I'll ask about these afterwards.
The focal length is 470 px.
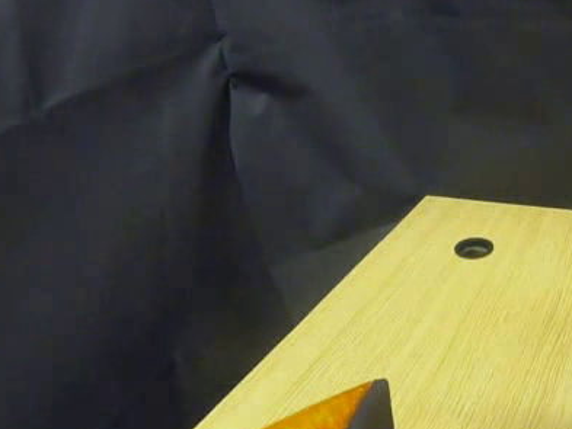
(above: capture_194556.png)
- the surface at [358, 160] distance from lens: 0.641m
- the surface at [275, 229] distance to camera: 0.693m
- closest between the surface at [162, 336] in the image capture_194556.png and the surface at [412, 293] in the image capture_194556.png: The surface at [412, 293] in the image capture_194556.png
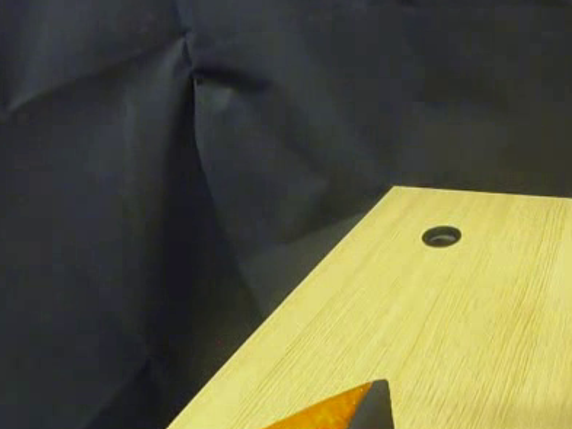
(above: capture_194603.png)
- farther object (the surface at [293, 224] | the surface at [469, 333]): The surface at [293, 224]
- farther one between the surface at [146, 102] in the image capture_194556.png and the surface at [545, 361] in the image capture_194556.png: The surface at [146, 102] in the image capture_194556.png
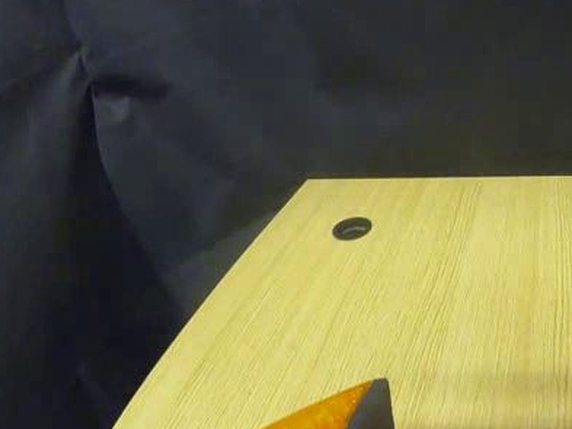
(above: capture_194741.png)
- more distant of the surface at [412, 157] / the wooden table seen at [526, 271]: The surface at [412, 157]
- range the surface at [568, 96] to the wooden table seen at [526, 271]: 0.236m
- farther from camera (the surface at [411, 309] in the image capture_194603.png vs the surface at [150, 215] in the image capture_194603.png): The surface at [150, 215] in the image capture_194603.png
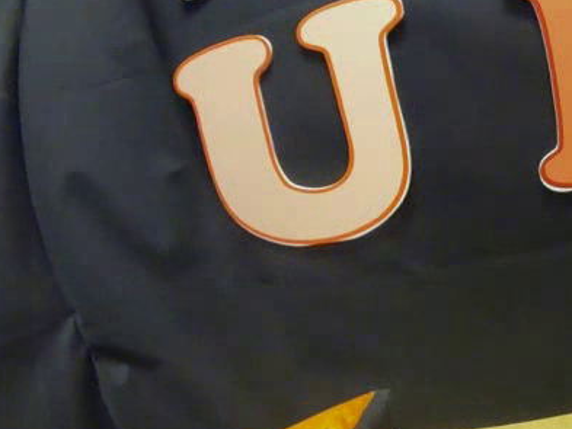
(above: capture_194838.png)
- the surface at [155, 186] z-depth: 0.626m
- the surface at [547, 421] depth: 0.505m
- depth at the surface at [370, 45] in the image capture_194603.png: 0.533m
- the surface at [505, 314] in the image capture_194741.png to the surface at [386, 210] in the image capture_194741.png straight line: 0.235m
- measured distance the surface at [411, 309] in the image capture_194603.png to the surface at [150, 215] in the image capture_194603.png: 0.360m
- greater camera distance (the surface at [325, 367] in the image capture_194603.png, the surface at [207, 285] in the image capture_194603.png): The surface at [207, 285] in the image capture_194603.png
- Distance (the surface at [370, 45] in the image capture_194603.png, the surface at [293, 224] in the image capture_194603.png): 0.309m
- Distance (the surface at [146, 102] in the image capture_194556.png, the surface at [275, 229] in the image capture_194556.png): 0.278m
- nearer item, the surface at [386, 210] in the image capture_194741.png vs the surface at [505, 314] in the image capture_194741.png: The surface at [505, 314] in the image capture_194741.png
